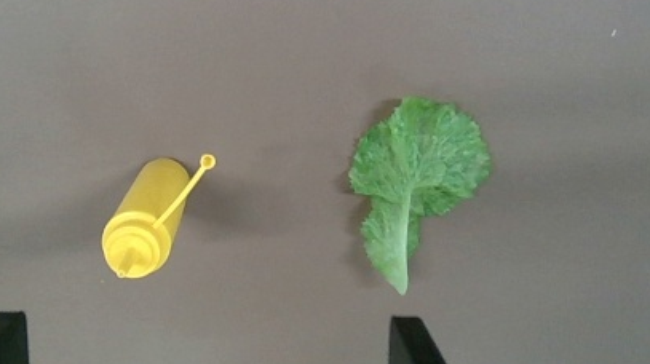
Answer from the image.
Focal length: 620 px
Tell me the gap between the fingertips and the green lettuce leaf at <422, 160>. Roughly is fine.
About 41cm.
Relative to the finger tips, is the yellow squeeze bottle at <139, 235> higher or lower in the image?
Higher.
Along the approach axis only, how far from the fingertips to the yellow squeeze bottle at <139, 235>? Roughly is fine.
About 25cm.
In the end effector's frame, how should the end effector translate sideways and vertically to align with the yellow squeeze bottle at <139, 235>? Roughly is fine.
6cm left, 6cm down.
